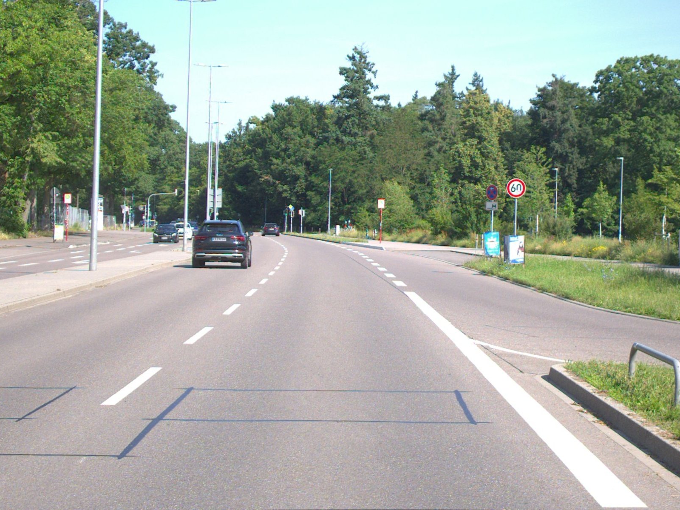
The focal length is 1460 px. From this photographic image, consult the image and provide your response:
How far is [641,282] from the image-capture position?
32.4 m

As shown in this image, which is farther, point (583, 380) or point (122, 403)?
point (583, 380)

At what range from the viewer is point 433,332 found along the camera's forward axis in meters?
20.3

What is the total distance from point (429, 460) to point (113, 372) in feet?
18.8

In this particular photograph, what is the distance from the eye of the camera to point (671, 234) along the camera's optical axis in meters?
64.9

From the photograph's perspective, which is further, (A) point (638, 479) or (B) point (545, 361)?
(B) point (545, 361)

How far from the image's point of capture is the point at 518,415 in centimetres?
1176

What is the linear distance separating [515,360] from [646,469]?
23.2 feet

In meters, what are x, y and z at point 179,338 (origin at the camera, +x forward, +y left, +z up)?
(18.74, 2.06, -1.07)

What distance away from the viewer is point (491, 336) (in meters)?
19.9

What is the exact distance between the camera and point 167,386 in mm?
13625

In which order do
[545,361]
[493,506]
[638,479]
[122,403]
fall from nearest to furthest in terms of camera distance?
[493,506], [638,479], [122,403], [545,361]

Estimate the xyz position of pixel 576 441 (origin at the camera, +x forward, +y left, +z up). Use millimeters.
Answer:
(10412, -1694, -1325)

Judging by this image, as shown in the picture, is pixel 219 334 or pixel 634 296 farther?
pixel 634 296

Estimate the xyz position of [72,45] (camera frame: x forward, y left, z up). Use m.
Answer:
(76.74, 14.03, 10.92)

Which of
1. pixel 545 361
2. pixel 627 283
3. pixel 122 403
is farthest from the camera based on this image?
pixel 627 283

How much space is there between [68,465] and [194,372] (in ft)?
17.8

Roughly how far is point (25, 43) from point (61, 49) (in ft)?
6.17

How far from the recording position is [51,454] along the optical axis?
9.50m

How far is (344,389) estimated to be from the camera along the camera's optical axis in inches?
529

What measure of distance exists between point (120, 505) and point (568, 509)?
8.04 feet

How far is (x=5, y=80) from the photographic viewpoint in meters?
75.6

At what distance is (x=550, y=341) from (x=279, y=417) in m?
8.19
